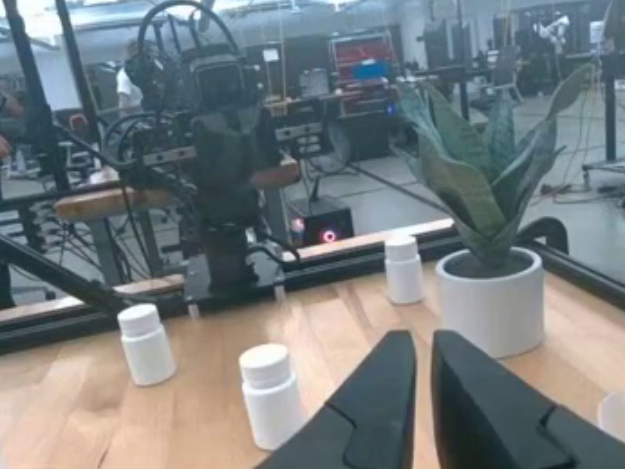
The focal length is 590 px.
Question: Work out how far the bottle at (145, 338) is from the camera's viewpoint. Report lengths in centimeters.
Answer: About 54.0 cm from the camera.

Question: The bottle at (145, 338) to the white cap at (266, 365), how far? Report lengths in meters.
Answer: It's about 0.187 m.

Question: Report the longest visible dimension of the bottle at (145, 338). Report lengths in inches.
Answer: Best guess, 3.0 in.

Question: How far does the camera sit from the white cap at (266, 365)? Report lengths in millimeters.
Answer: That's 411 mm.

